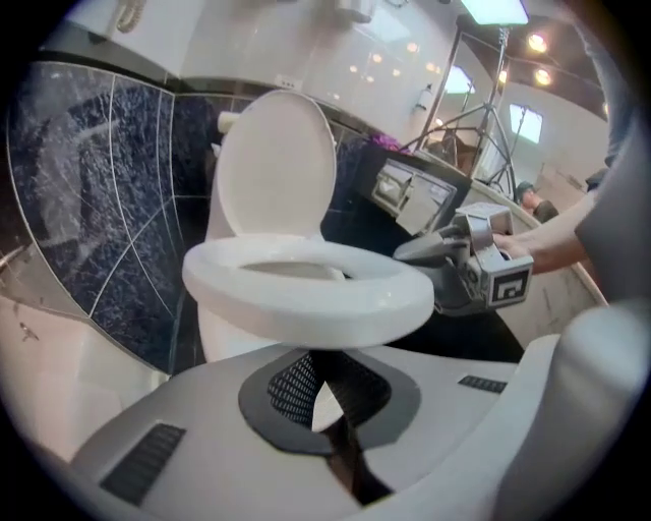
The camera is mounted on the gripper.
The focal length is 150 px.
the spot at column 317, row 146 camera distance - 41.0 cm
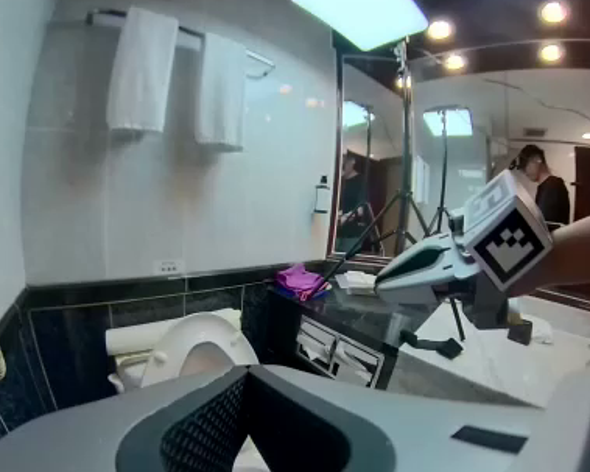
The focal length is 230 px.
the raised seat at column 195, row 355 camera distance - 52.1 cm
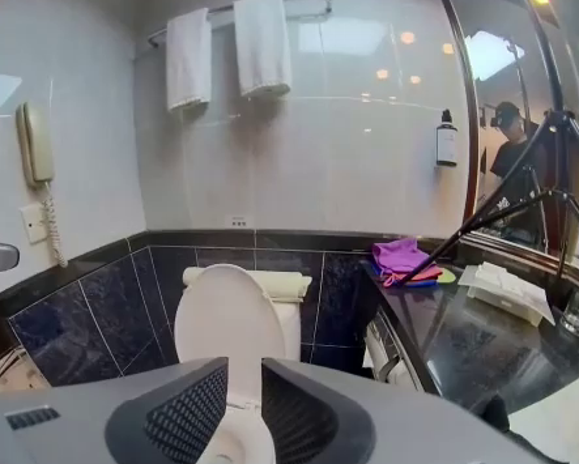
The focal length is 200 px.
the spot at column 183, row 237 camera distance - 66.2 cm
